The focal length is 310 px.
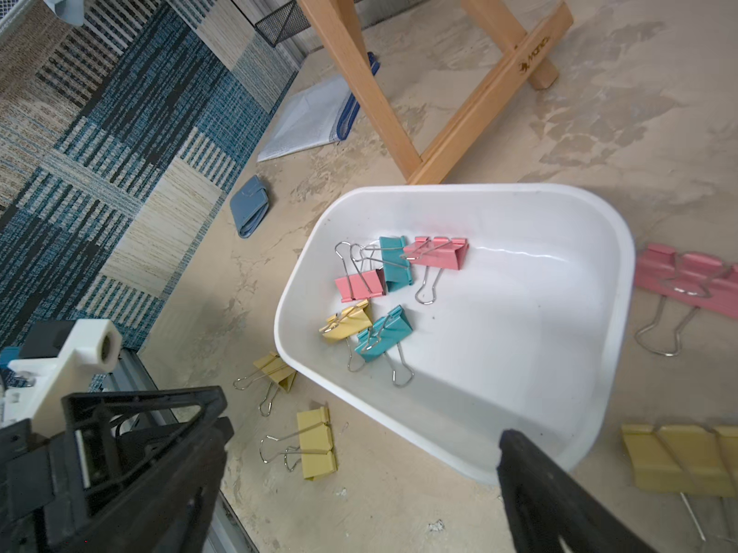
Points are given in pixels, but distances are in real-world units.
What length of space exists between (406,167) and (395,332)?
5.59 inches

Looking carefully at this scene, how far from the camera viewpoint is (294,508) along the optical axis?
27.5 centimetres

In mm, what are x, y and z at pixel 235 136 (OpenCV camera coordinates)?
(-305, -296, 692)

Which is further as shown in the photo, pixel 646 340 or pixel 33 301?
pixel 33 301

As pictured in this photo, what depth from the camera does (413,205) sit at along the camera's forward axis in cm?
27.3

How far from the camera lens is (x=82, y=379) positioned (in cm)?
19.9

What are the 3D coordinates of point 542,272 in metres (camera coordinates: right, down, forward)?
(0.131, -0.003, 0.240)

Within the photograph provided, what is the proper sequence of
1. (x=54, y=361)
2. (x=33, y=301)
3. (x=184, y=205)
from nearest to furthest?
(x=54, y=361) → (x=33, y=301) → (x=184, y=205)

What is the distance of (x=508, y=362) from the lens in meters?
0.228

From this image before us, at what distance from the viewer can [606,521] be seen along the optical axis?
64 mm

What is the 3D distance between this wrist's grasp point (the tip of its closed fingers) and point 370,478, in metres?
0.184

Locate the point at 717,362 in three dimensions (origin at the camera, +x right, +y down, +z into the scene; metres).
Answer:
(0.189, 0.044, 0.175)

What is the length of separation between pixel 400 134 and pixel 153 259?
589 millimetres

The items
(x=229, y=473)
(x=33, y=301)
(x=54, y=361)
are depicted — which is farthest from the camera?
(x=33, y=301)

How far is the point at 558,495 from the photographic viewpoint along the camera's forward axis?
71 millimetres

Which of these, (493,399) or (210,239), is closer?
(493,399)

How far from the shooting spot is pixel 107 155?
0.541 metres

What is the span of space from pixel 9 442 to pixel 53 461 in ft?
0.102

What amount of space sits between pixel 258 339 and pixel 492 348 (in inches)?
11.12

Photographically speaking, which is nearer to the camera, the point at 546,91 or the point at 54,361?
the point at 54,361

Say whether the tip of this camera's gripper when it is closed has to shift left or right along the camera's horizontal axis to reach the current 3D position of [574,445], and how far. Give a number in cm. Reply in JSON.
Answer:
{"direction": "right", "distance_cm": 9.4}

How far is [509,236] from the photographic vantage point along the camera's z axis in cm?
24.8

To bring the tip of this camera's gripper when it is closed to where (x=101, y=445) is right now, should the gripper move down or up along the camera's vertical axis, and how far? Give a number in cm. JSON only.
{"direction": "down", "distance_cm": 3.5}

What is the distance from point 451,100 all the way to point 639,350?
12.27 inches

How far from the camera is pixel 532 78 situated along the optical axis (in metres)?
0.301

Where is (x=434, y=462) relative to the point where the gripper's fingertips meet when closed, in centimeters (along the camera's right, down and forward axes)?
(5.0, 7.7, 13.4)

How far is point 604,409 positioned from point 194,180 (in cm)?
74.1
